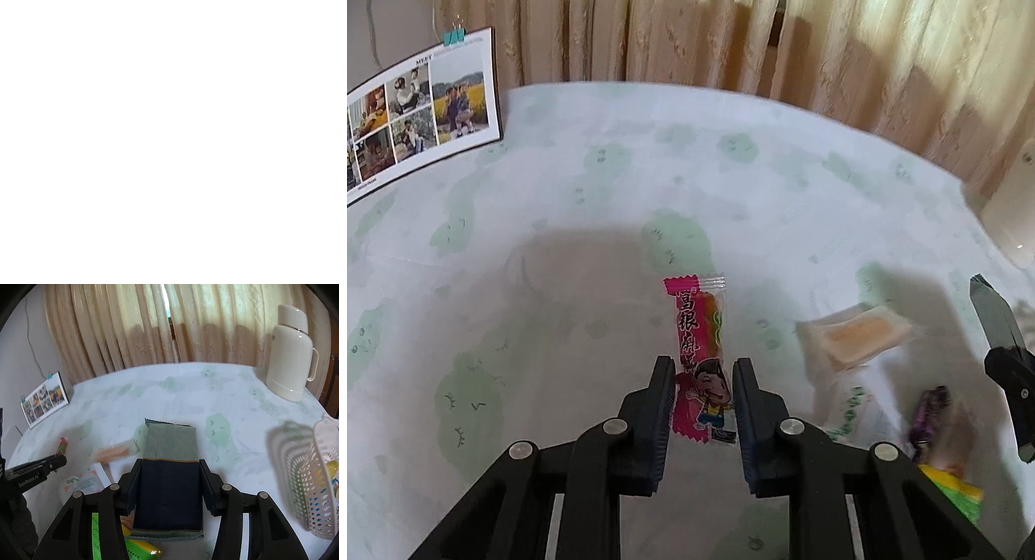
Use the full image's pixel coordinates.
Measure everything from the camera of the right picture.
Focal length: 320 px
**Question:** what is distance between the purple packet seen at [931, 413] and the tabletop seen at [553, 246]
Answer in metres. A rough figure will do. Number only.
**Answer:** 0.27

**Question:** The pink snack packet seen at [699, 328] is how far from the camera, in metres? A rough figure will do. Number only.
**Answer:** 0.12

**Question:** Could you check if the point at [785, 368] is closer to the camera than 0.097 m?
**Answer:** No.

